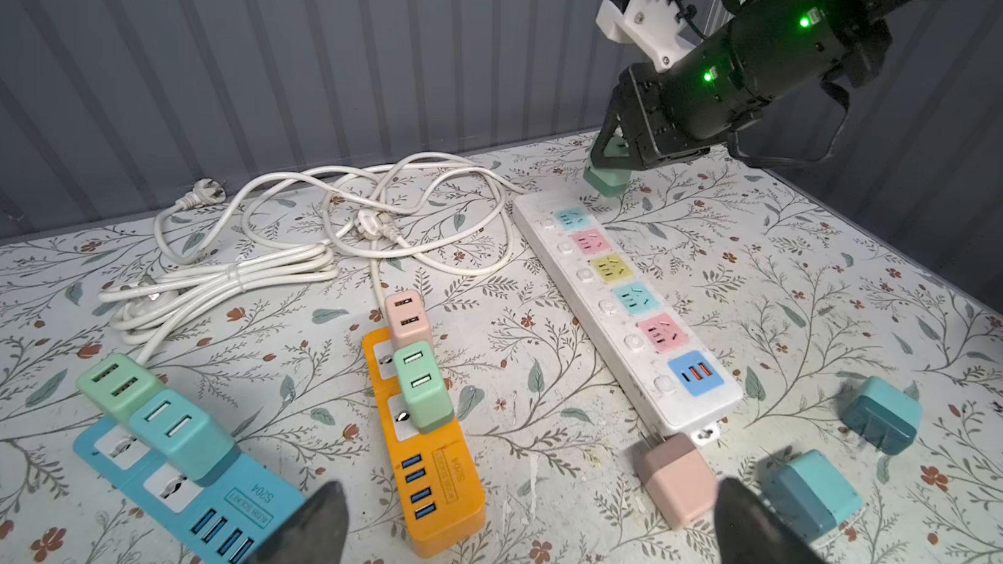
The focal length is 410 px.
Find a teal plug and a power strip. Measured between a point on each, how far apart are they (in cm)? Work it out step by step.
Teal plug: pixel (421, 381), depth ≈ 26.2 cm
Power strip: pixel (674, 381), depth ≈ 32.9 cm
Offset in the image plane ≈ 18.4 cm
Depth offset = 32.9 - 26.2 = 6.7 cm
Straight-line distance = √(offset in the image plane² + depth offset²) = √(18.4² + 6.7²) = 19.6 cm
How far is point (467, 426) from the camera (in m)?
0.323
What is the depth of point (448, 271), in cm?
43.7
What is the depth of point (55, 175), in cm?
44.6
